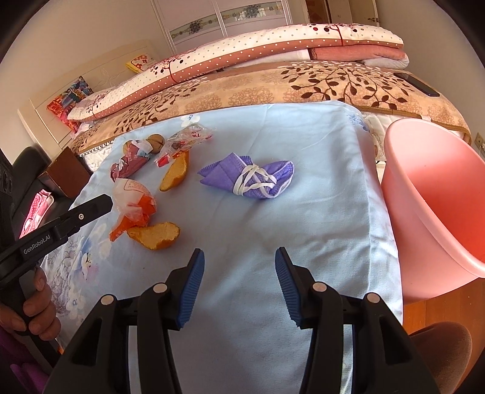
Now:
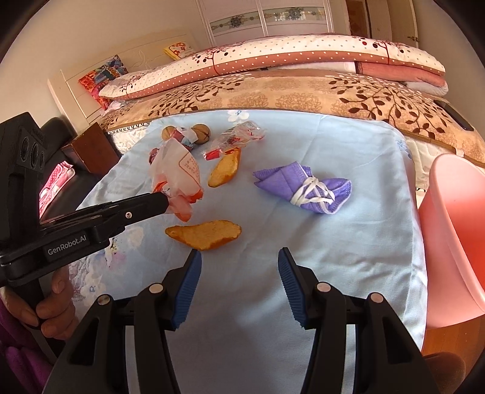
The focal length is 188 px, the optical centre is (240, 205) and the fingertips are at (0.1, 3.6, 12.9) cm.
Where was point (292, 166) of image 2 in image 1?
[230, 157]
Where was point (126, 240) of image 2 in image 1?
[98, 253]
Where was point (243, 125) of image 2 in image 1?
[187, 128]
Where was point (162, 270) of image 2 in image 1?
[127, 275]
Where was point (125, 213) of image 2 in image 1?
[78, 215]
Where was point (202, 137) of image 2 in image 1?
[156, 146]
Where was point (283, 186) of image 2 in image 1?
[224, 178]
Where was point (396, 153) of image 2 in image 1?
[347, 127]
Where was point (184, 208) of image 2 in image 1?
[137, 214]
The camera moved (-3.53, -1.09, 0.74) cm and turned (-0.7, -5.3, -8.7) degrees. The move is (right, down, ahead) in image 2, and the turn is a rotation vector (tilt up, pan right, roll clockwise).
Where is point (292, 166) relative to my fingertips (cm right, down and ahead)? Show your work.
Same point in image 1: (230, 157)
Lens distortion: too large to triangulate
Depth ≈ 16.7 cm
Right of the camera ≈ 4.8 cm
Down from the camera ≈ -3.7 cm
From the fingertips = (right, down, depth) - fingertips = (4.8, -3.7, 16.7) - (0.1, 3.6, 12.9) = (4.7, -7.3, 3.8) cm
Between the fingers? no
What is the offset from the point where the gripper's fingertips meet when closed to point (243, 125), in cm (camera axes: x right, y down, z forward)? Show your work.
Same point in image 1: (187, 128)
Lens distortion: too large to triangulate
Depth ≈ 21.7 cm
Right of the camera ≈ 0.4 cm
Down from the camera ≈ -10.0 cm
From the fingertips = (right, down, depth) - fingertips = (0.4, -10.0, 21.7) - (0.1, 3.6, 12.9) = (0.3, -13.6, 8.8) cm
Between the fingers? no
